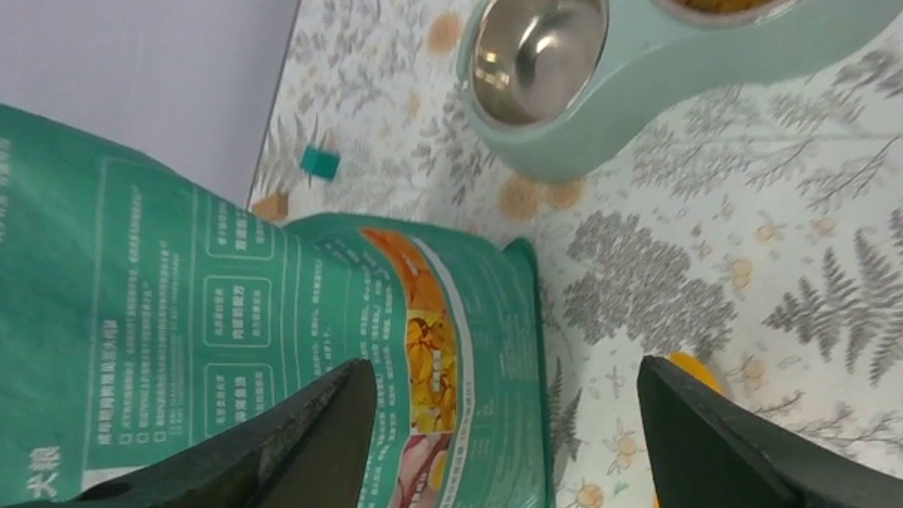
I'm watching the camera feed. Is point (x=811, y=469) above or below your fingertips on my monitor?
below
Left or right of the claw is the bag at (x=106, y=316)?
left
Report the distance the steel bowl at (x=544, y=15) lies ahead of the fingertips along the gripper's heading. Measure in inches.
14.3 inches
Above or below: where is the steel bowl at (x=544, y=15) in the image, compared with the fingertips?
above
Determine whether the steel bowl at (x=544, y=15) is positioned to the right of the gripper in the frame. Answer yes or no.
yes
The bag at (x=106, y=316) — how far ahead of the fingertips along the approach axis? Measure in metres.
0.066 metres
